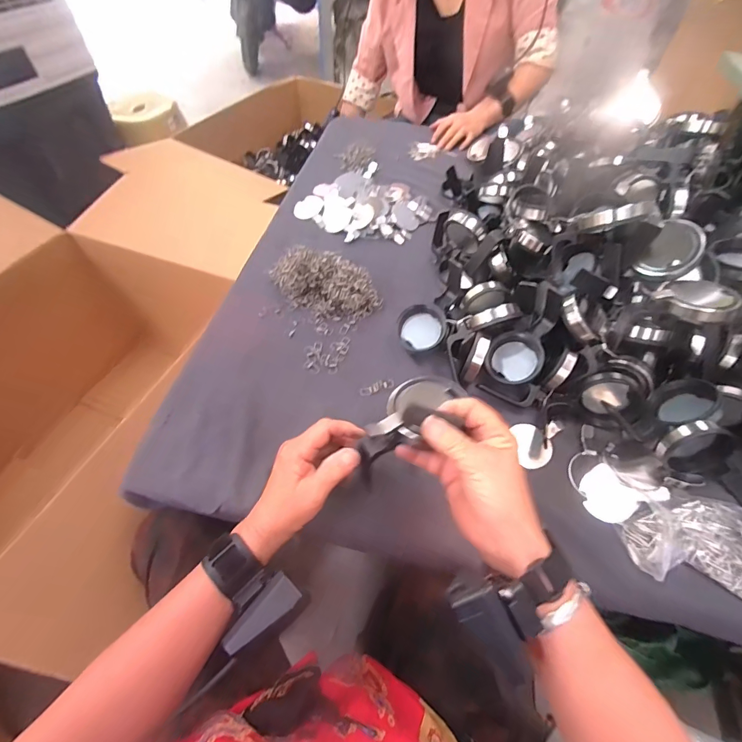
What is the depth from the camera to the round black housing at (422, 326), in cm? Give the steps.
Edge pixels: (421, 304), (421, 354)
True size across the view ≈ 7.0 cm
Size in pixels = 354 − 304 = 50 px
Focal length ≈ 390 px
Depth = focal length × true size ÷ size in pixels = 390 × 7.0 ÷ 50 = 54.6 cm
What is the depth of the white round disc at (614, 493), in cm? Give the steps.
Edge pixels: (583, 475), (630, 517)
True size across the view ≈ 7.1 cm
Size in pixels = √((630 − 583)² + (517 − 475)²) = 63 px
Depth = focal length × true size ÷ size in pixels = 390 × 7.1 ÷ 63 = 44.0 cm
